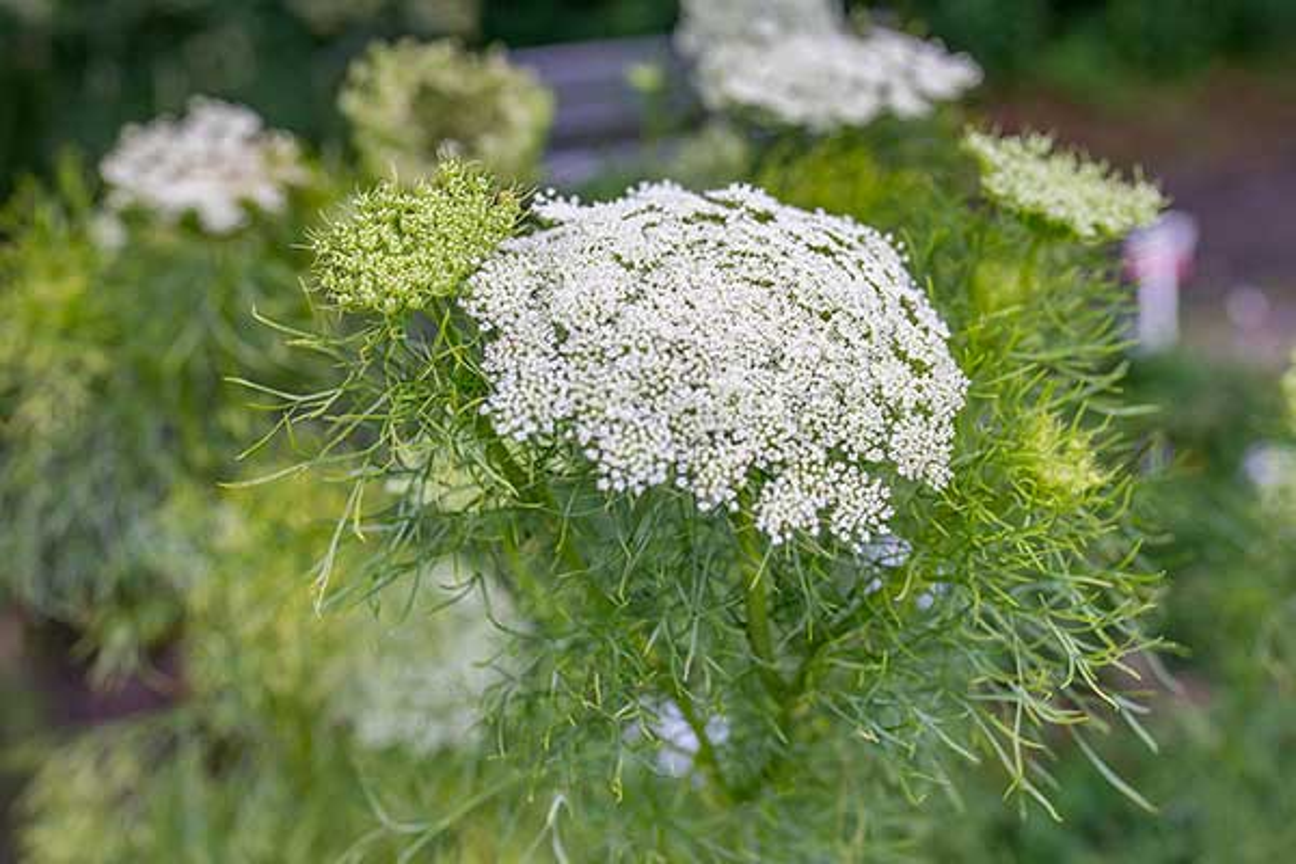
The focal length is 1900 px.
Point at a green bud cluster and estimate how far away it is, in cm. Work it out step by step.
Location: (413, 240)
Opposite edges: (316, 284), (515, 193)
Apparent span = √((515 − 316)² + (284 − 193)²) = 219 px
Real span ≈ 5.1 cm
Distance from the camera = focal length × real span / apparent span = 1900 × 5.1 / 219 = 44.2 cm
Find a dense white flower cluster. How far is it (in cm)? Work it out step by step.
Location: (724, 353)
Opposite edges: (469, 284), (949, 417)
Apparent span = √((949 − 469)² + (417 − 284)²) = 498 px
Real span ≈ 11.4 cm
Distance from the camera = focal length × real span / apparent span = 1900 × 11.4 / 498 = 43.5 cm
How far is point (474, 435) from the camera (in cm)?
44.8
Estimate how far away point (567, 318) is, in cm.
43.0
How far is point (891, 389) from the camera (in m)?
0.435
